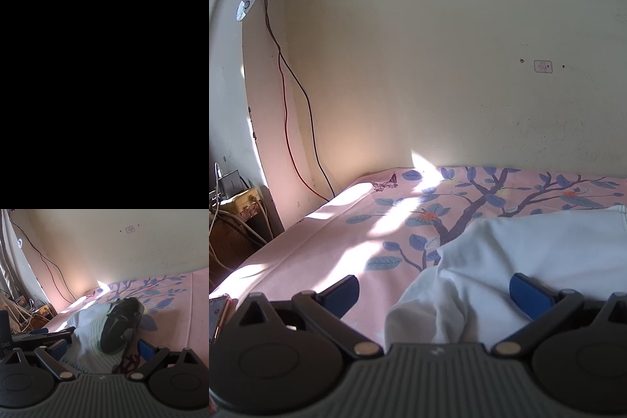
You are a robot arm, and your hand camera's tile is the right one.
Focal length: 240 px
The direct distance between the cream wall located at x=463, y=96 and the spot at x=578, y=105 works out to 21.7 centimeters.
The scene depth at the spot at x=440, y=113 is 43.7 centimeters.
From the viewpoint of this photo, the pink floral bedsheet located at x=354, y=232 is 31.5 centimeters away.
From the viewpoint of this photo, the cream wall located at x=463, y=96 is 40.7 centimeters away.
The z-distance from the camera to the spot at x=559, y=195 is 31.9 centimeters.
Of the spot at x=536, y=155 and the spot at x=341, y=181, the one nearer the lens is the spot at x=536, y=155.
